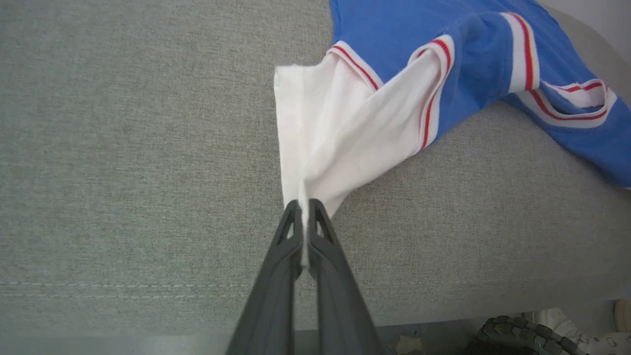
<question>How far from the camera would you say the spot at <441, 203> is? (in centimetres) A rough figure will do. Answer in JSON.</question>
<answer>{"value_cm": 18}</answer>
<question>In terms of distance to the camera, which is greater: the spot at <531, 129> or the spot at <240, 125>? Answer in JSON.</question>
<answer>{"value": "spot at <531, 129>"}</answer>
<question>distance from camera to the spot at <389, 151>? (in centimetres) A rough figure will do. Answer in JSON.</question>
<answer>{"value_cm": 15}</answer>
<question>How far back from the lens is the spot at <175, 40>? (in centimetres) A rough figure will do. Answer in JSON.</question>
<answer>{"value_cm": 16}</answer>
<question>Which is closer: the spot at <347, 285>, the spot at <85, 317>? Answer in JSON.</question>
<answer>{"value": "spot at <347, 285>"}</answer>
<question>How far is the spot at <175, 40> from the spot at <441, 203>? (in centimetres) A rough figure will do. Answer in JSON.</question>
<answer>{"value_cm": 22}</answer>
